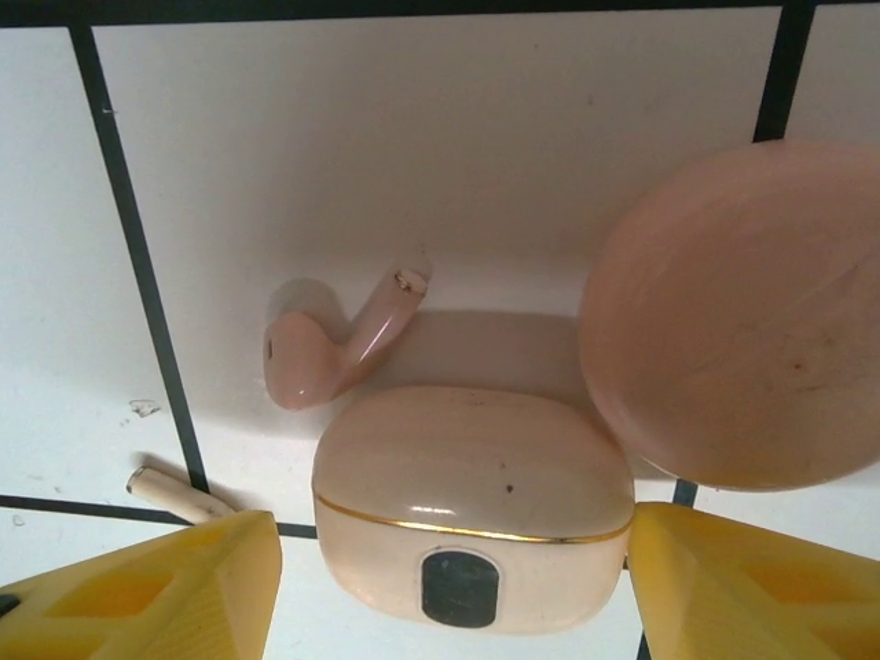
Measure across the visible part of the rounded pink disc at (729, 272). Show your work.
Physical size ≈ 4.6 cm
Edges: (729, 153), (729, 488)
Apparent size = 488 - 153 = 335 px
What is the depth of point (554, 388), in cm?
9.5
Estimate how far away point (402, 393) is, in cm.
9.5
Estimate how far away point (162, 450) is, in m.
0.115
